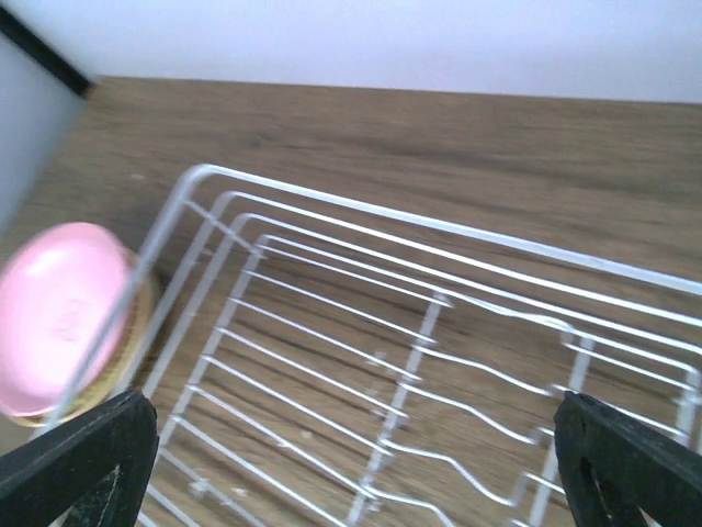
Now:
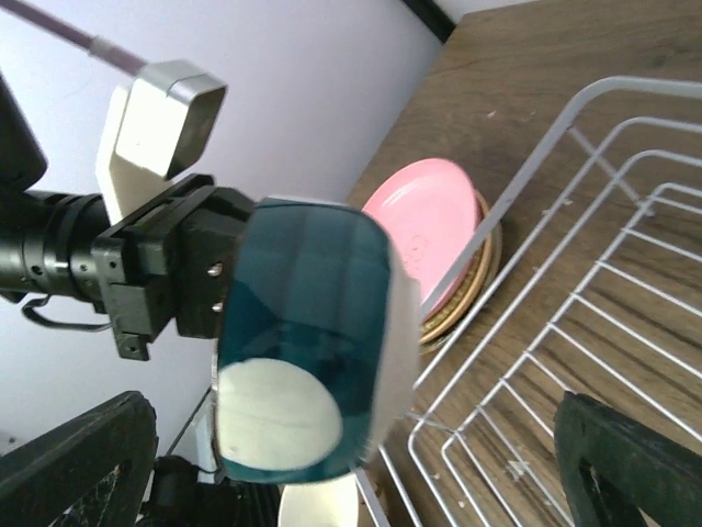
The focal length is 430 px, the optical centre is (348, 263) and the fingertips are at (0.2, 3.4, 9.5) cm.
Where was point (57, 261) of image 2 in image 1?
out of view
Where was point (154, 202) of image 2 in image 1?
out of view
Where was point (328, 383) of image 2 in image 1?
out of view
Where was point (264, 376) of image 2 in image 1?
out of view
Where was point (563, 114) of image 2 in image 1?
[175, 189]
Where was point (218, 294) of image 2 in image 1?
out of view
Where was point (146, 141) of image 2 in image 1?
out of view
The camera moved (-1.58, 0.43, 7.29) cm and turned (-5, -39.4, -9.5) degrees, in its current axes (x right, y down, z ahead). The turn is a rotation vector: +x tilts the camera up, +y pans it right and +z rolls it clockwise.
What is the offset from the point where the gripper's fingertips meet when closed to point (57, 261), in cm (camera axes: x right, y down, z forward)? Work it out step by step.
In image 1: out of view, so can't triangulate
Depth by eye ≈ 20.4 cm
Right of the camera ≈ -14.0 cm
Down from the camera ≈ -0.1 cm
From the fingertips = (right, down, depth) - fingertips = (-14.0, -0.1, 20.4) - (0.2, 3.4, 9.5) = (-14.2, -3.5, 10.9) cm
Is that point where the fingertips would close? no
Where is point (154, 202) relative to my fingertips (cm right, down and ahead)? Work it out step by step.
In image 1: out of view, so can't triangulate
Depth by eye ≈ 21.0 cm
Right of the camera = (x - centre x) · depth / focal length = (154 - 348) · 21.0 / 430 = -9.5 cm
Down from the camera = (y - centre y) · depth / focal length = (202 - 263) · 21.0 / 430 = -3.0 cm
From the fingertips = (right, down, depth) - fingertips = (-9.5, -3.0, 21.0) - (0.2, 3.4, 9.5) = (-9.7, -6.4, 11.5) cm
Is that point where the fingertips would close? no
